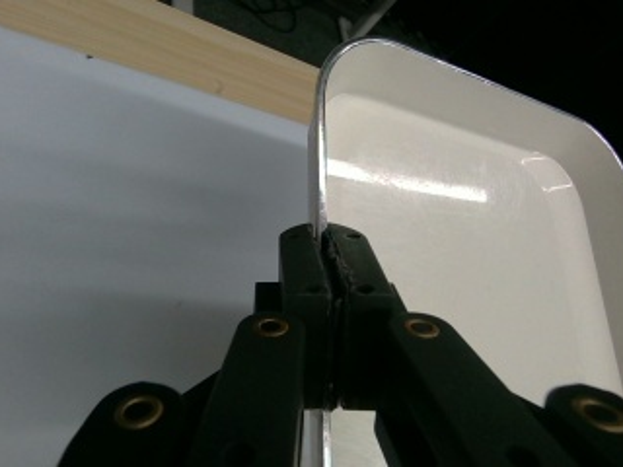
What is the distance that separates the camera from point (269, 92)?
1.122ft

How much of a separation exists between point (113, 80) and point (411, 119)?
0.561ft

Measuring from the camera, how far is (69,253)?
18.1 cm

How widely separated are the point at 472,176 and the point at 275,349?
128 mm

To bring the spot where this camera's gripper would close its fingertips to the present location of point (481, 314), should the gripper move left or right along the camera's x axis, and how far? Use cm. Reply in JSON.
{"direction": "right", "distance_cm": 5.2}

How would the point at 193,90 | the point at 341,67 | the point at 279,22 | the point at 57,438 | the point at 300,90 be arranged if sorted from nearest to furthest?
the point at 341,67
the point at 57,438
the point at 193,90
the point at 300,90
the point at 279,22

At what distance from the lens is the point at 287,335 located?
0.065m

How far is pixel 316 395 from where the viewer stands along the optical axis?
0.077m

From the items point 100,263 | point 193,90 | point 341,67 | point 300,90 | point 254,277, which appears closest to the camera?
point 341,67

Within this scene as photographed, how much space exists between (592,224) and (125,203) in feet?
0.688

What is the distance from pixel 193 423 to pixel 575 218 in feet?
0.585

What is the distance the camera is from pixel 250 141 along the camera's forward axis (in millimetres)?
276

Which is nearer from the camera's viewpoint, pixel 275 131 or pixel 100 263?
pixel 100 263

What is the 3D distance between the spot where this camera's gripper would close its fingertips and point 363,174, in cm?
3.7

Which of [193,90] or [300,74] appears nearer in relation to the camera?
[193,90]

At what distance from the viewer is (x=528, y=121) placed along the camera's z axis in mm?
170

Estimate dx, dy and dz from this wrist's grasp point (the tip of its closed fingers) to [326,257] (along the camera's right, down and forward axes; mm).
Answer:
(1, -2, -24)

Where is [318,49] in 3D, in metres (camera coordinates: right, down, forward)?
(0.024, -0.703, 1.616)

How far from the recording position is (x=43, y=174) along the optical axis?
0.615ft

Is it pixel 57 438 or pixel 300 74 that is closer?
pixel 57 438

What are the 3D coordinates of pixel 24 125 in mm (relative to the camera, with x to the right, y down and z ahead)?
(-137, -51, 191)

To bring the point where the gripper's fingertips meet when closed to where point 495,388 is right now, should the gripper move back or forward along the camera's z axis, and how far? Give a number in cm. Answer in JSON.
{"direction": "back", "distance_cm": 5.9}

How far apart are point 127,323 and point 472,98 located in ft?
0.556

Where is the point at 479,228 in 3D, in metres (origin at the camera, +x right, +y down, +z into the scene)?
(0.060, -0.002, 0.155)

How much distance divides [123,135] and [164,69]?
0.089m

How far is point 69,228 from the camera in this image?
0.185 meters

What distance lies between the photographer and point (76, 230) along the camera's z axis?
0.187 meters
